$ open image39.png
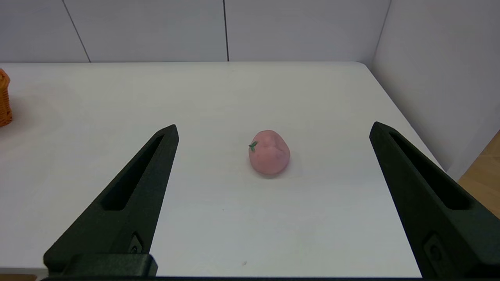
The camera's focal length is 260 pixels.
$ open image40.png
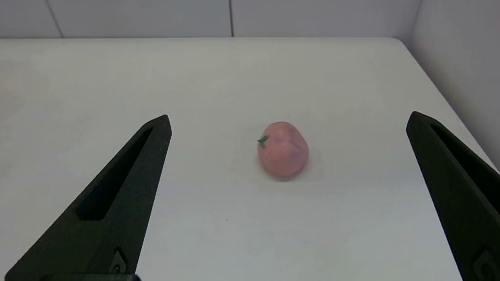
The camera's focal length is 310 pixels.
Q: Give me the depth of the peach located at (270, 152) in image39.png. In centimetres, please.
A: ~44.0 centimetres.
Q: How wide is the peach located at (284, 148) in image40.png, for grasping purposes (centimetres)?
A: ~7.5 centimetres.
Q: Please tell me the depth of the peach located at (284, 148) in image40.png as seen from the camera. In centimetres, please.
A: ~43.9 centimetres.
